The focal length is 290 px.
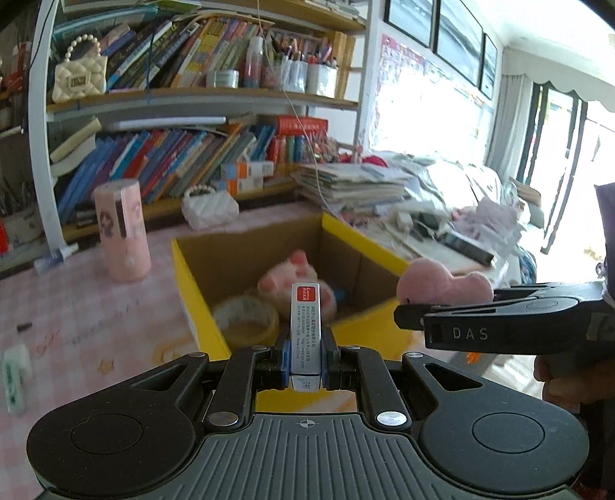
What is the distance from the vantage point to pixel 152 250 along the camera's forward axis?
53.0cm

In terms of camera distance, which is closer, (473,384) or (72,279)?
(473,384)

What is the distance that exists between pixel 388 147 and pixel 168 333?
1.586 metres

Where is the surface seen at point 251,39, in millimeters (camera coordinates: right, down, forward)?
(-156, -604, 583)

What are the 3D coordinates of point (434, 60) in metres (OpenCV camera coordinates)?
(0.851, -1.386, 1.444)

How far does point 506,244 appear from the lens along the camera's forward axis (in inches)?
34.68

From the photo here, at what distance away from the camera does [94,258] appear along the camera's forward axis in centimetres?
47.5

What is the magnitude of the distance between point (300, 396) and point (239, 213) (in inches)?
20.33

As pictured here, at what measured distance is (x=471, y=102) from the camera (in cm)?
204.2

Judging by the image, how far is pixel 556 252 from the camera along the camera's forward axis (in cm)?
272.3

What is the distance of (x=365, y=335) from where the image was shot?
265 millimetres

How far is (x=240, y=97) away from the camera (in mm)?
653

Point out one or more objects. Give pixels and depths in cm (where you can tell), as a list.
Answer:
- pink cylinder container (123, 231): 38.1 cm
- white quilted purse (210, 208): 62.4 cm
- tape roll (246, 317): 37.9 cm
- yellow cardboard box (192, 292): 25.7 cm
- pink-and-white plush (296, 279)

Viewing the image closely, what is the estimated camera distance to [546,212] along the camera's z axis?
276.0cm

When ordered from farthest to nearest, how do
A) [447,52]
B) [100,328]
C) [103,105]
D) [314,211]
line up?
[447,52]
[314,211]
[103,105]
[100,328]

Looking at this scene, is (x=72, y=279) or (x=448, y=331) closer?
(x=448, y=331)

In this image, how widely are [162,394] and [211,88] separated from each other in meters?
0.702
